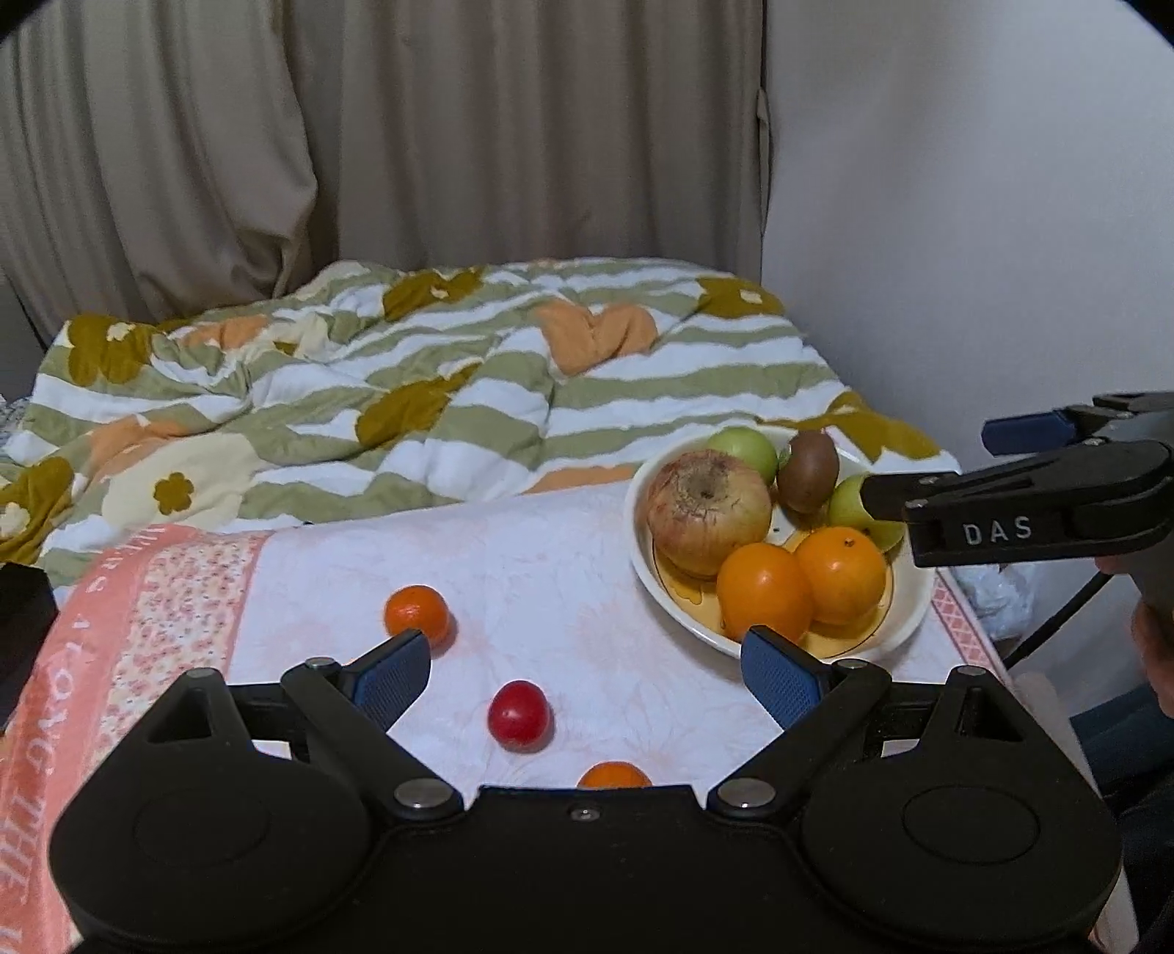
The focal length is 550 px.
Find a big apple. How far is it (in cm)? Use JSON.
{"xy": [709, 511], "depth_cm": 28.9}
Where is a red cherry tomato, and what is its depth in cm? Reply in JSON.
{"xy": [519, 716], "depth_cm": 24.7}
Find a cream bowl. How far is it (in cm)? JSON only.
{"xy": [914, 613], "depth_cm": 26.8}
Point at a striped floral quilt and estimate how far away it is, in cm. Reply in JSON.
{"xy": [441, 397], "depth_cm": 74.6}
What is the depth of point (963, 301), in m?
0.671
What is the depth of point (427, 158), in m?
1.098
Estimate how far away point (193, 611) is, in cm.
30.5
